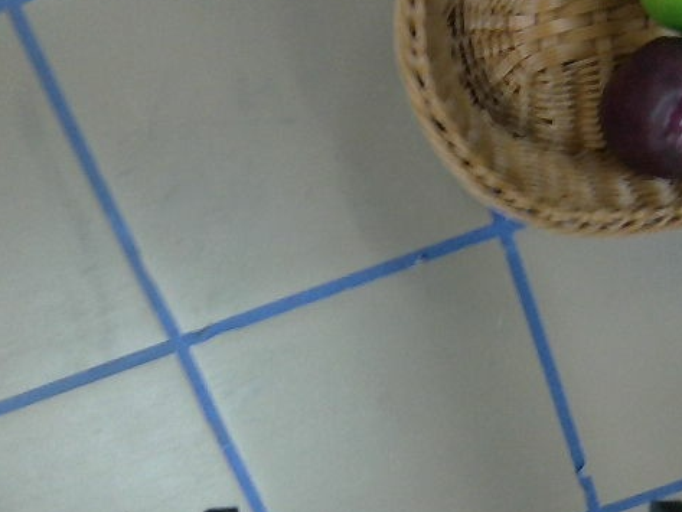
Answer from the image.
Give the depth of the spot at (23, 488) relative to the camera. Round it. Write numbers in words.
forty-nine centimetres
Give the 3D distance separating the spot at (172, 26) and the spot at (658, 12). Round it. Write numbers in words.
twenty-nine centimetres
From this vantage point, how far off is the spot at (638, 281)? Round it. Write numbers in words.
forty-five centimetres
Is distance camera to the spot at (593, 54) smaller than 30 centimetres?
nope
